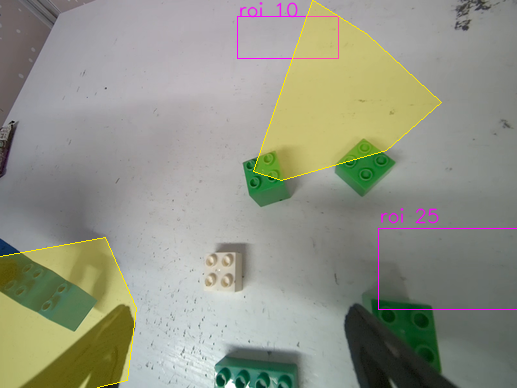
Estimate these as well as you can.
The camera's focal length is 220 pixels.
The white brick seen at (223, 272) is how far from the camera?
roughly 20 centimeters
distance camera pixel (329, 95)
roughly 24 centimeters
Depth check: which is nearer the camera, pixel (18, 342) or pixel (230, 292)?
pixel (230, 292)
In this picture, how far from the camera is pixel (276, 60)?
roughly 28 centimeters
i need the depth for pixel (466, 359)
roughly 16 centimeters
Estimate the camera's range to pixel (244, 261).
roughly 21 centimeters
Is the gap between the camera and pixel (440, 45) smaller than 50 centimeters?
yes
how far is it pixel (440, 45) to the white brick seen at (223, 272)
roughly 29 centimeters
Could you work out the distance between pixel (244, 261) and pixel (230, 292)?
roughly 3 centimeters
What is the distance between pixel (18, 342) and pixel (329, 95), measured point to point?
roughly 48 centimeters
